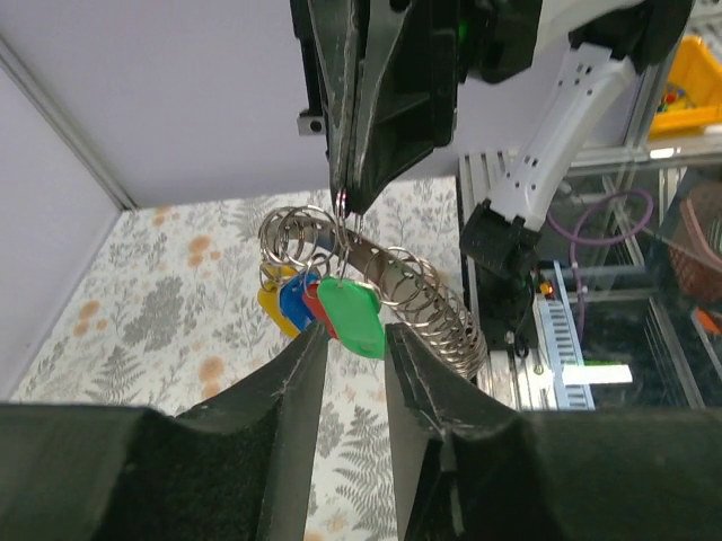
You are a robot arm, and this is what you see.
- Say the depth of the spot at pixel <683, 45>. Reply in plain English.
- The distance from the camera to the spot at pixel <683, 45> comes out to 80.5 centimetres.
- With the spot at pixel <546, 285> as zero, what's the depth of the spot at pixel <166, 171>? Reply in plain English.
- The depth gap between the spot at pixel <546, 285> and the farther spot at pixel <166, 171> is 28.9 centimetres.
- Compare the spot at pixel <626, 282> with the spot at pixel <510, 115>: which one is closer to the camera? Reply in plain English.
- In the comparison between the spot at pixel <626, 282> and the spot at pixel <510, 115>, the closer to the camera is the spot at pixel <626, 282>.
- Kindly provide the distance between the spot at pixel <626, 282> and the spot at pixel <546, 285>. Reply in plain English.
- The direct distance between the spot at pixel <626, 282> and the spot at pixel <546, 285> works out to 10.4 centimetres.
- Depth estimate for the spot at pixel <509, 236>, please. Reply in plain English.
- The spot at pixel <509, 236> is at a depth of 50.0 centimetres.
- From the camera, how far is the spot at pixel <513, 355>? Reply in plain English.
- Looking through the camera, the spot at pixel <513, 355> is about 56.2 centimetres away.
- The spot at pixel <510, 115> from the spot at pixel <513, 355>, distance? Reply in plain English.
- The spot at pixel <513, 355> lies at a distance from the spot at pixel <510, 115> of about 44.3 centimetres.
